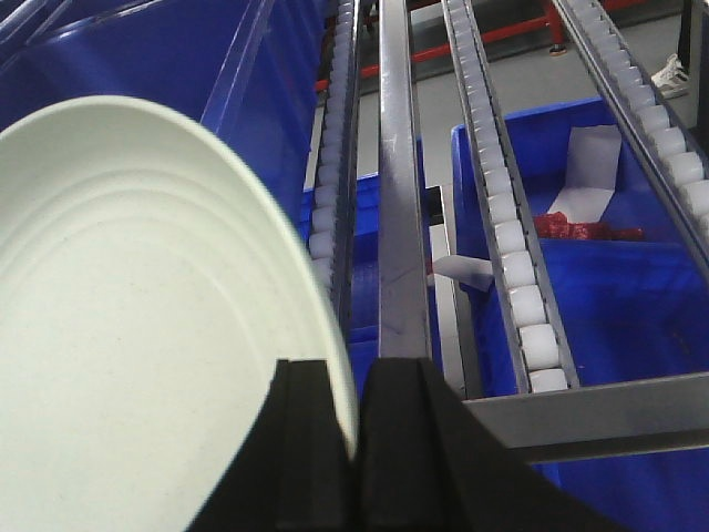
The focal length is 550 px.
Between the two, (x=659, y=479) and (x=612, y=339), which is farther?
(x=612, y=339)

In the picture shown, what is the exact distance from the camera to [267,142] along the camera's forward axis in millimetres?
485

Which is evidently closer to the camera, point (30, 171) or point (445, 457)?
point (445, 457)

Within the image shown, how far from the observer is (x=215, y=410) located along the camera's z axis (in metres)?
0.155

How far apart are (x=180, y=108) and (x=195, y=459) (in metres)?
0.639

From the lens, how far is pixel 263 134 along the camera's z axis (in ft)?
1.556

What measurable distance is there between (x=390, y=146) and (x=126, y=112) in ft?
1.377

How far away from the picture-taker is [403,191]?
495 millimetres

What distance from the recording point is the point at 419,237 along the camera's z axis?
17.63 inches

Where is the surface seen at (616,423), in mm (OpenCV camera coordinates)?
(158, 107, 332)

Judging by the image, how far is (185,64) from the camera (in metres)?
0.674

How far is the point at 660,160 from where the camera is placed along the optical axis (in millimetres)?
471

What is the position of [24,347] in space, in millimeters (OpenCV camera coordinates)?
(-110, 34, 184)

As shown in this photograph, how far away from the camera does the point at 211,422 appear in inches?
6.09

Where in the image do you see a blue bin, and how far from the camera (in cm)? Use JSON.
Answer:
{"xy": [620, 278], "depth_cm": 77.9}

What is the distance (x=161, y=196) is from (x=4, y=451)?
0.103 meters

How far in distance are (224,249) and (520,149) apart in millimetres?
1142

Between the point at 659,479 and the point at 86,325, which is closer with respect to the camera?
the point at 86,325
